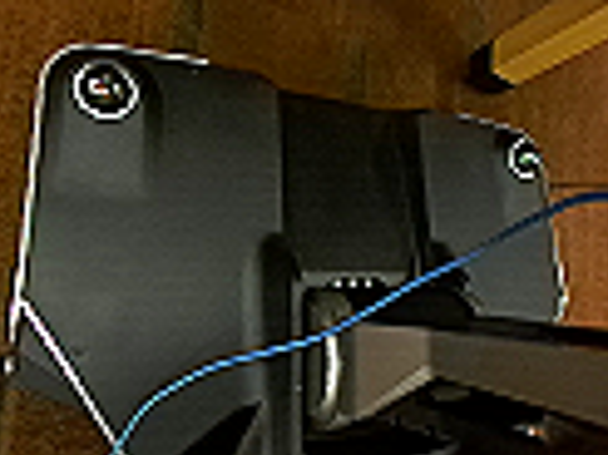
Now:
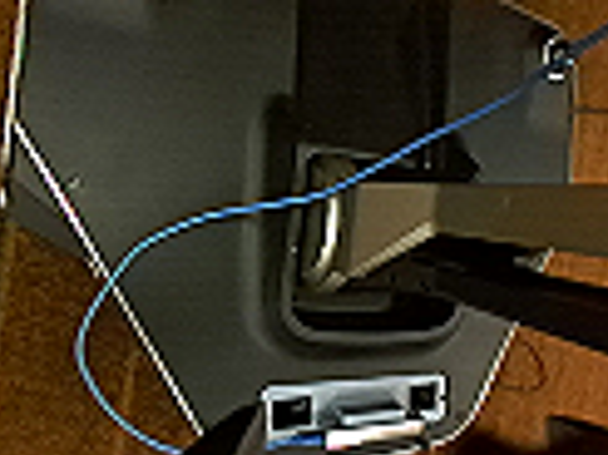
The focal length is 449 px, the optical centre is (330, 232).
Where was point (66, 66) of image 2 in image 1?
[70, 239]
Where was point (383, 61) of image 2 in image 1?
[363, 184]
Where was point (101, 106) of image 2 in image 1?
[103, 271]
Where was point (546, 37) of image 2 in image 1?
[510, 141]
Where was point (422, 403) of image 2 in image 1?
out of view
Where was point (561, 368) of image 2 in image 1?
hidden
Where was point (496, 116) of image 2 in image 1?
[476, 219]
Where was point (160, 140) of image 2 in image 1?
[160, 295]
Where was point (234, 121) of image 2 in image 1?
[230, 265]
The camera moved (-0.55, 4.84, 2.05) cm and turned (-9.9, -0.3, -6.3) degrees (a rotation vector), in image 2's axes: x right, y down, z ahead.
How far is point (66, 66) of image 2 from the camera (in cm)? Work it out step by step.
In image 1: (70, 239)
Lens distortion: small
Without the rotation = (70, 239) rotated by (9.9, 0.3, 6.3) degrees = (74, 132)
Shift in y = 132 - 66 = 66 px
Pixels from centre = 132 - 232 = -100 px
Depth = (focal length · move down - pixels from centre · move ahead) / shift = (449 · 4.84 - (-100) · 2.05) / 66 = (2173.16 - (-205)) / 66 = 2378.16 / 66 = 36.0 cm
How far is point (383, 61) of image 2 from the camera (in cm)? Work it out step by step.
In image 1: (363, 184)
Lens distortion: small
Without the rotation = (363, 184) rotated by (9.9, 0.3, 6.3) degrees = (376, 108)
Shift in y = 108 - 61 = 47 px
Pixels from centre = 108 - 232 = -124 px
Depth = (focal length · move down - pixels from centre · move ahead) / shift = (449 · 4.84 - (-124) · 2.05) / 47 = (2173.16 - (-254.2)) / 47 = 2427.36 / 47 = 51.6 cm
